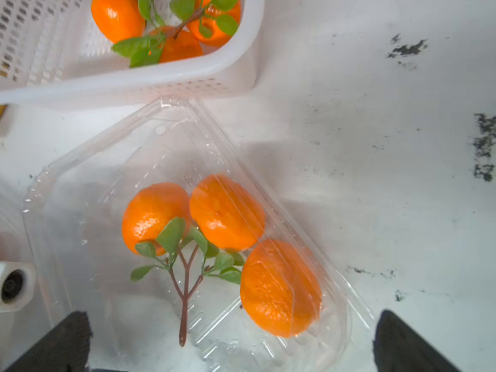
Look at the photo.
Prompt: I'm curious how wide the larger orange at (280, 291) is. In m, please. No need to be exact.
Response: I'd put it at 0.05 m.

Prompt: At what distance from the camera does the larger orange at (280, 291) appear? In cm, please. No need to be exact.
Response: Maybe 19 cm.

